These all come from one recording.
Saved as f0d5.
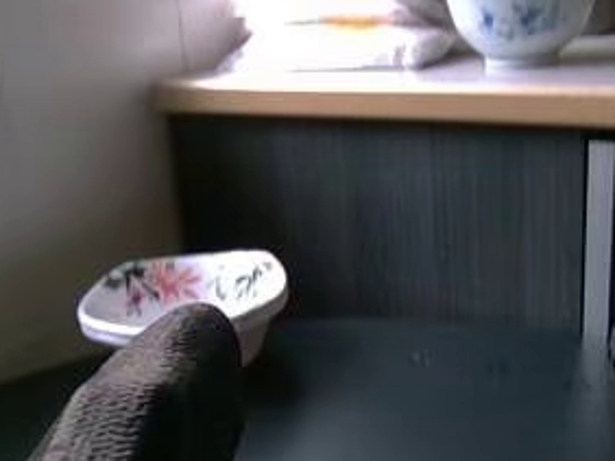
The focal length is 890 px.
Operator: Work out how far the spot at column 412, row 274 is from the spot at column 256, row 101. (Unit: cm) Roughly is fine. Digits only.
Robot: 19
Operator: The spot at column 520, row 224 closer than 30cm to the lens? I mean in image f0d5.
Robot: no
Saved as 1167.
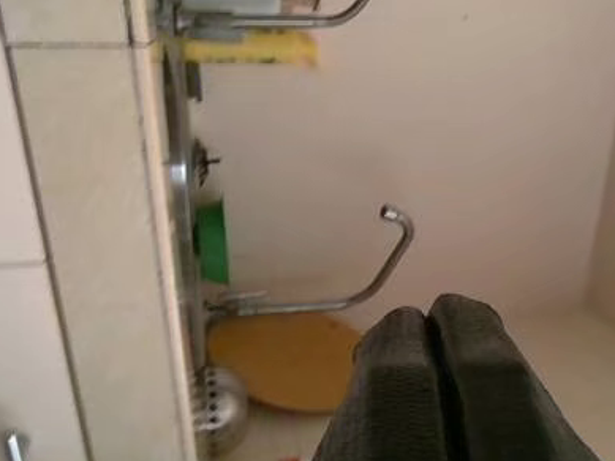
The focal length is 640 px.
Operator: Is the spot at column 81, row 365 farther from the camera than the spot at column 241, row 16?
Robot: no
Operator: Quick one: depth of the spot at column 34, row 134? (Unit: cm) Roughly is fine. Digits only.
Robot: 45
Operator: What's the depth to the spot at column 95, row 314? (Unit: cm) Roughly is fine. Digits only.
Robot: 50
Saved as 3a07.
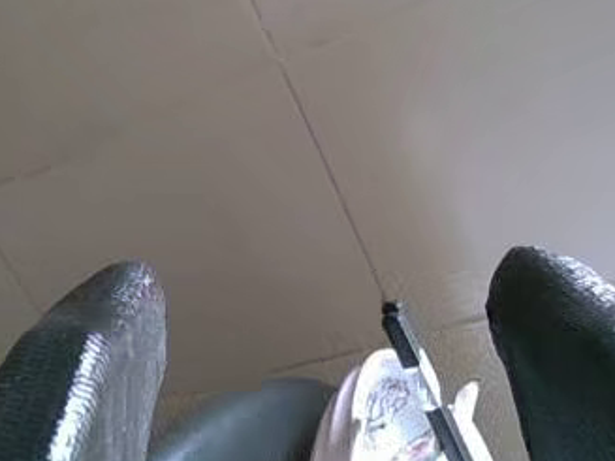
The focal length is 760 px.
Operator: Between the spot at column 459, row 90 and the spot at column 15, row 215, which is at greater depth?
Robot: spot at column 15, row 215
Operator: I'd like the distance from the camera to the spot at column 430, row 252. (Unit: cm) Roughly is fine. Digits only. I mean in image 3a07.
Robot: 49
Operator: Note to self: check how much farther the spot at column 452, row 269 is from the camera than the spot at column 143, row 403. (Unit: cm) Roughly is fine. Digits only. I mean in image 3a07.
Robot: 40
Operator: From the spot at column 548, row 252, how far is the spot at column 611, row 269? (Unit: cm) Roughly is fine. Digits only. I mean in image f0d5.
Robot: 5
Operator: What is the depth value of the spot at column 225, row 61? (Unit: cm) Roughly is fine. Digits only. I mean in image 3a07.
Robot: 46
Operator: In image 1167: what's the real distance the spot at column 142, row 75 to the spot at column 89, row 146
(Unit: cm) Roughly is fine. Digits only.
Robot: 6
